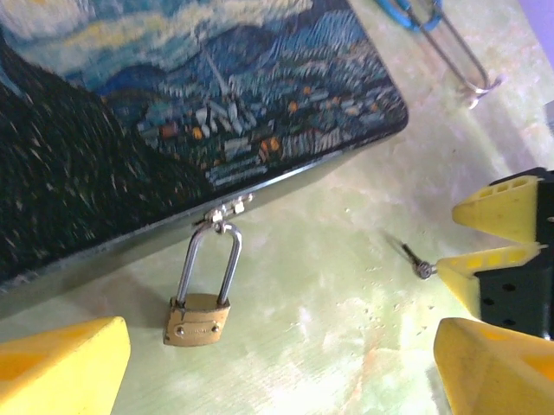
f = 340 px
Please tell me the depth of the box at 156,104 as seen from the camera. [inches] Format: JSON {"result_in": 4.9}
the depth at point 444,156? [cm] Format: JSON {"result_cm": 33.7}
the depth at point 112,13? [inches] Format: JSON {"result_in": 5.0}
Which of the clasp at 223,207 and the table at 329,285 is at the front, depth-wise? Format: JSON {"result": "clasp"}
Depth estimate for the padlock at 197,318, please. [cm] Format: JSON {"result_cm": 16.8}
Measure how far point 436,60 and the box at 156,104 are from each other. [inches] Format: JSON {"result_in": 14.5}
